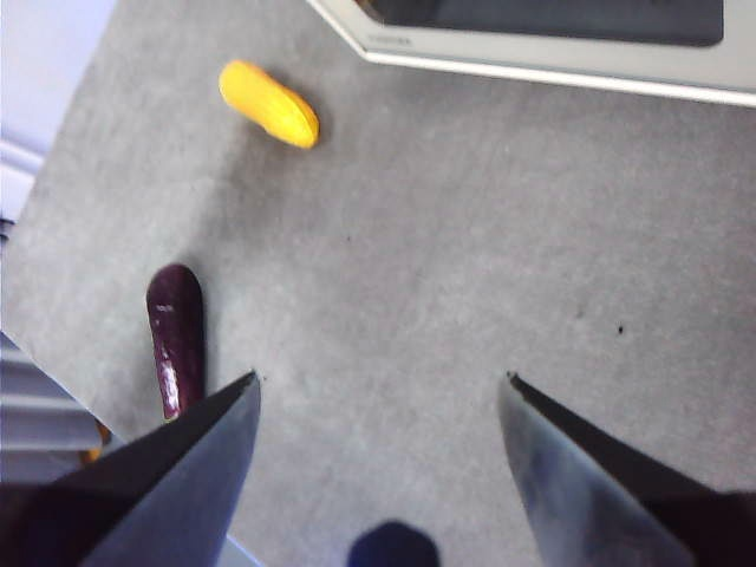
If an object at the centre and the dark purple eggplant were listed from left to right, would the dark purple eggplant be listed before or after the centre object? before
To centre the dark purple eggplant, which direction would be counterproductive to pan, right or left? right
